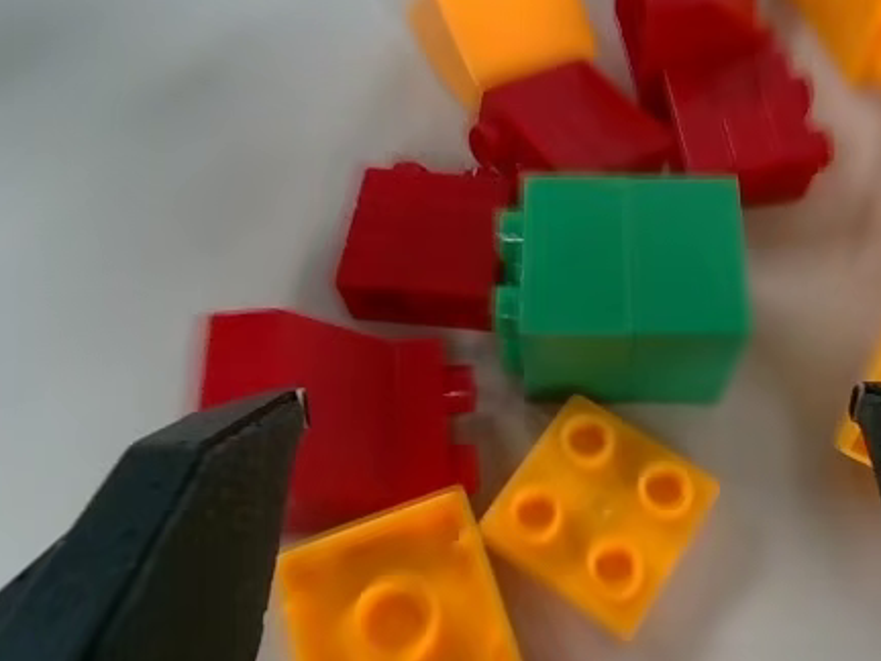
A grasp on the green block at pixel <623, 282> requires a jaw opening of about 4.0 centimeters.
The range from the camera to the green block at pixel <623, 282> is 12.5 centimeters.
